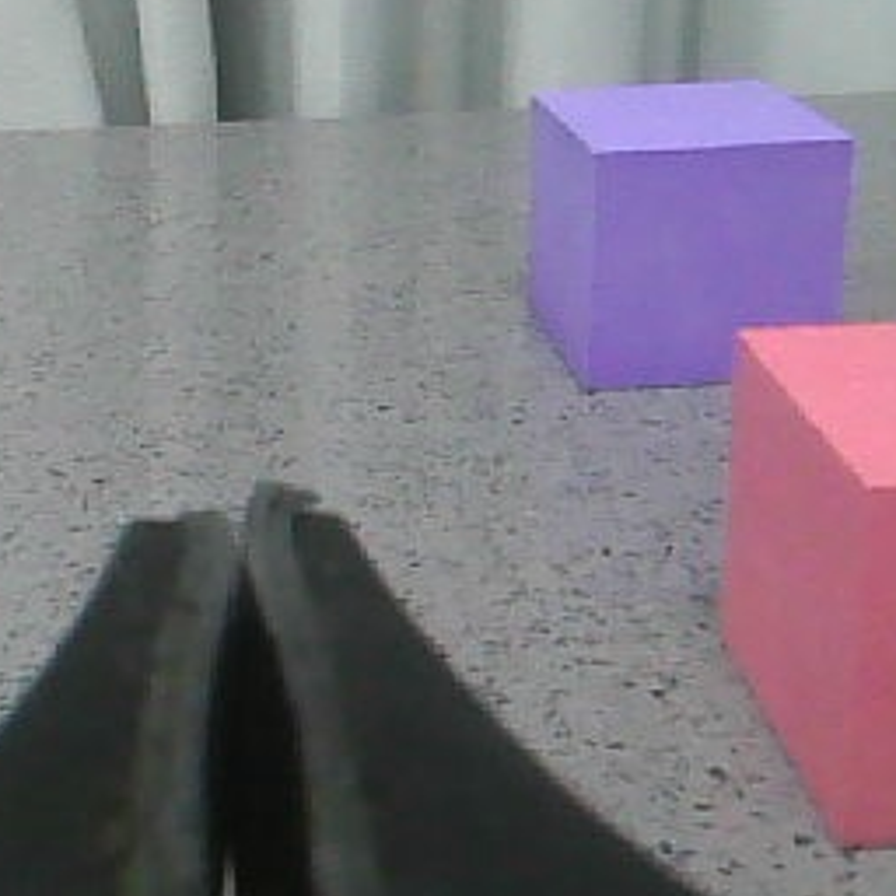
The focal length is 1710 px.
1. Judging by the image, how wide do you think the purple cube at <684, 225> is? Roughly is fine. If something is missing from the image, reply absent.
Approx. 3 inches.
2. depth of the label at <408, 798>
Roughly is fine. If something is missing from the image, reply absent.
absent
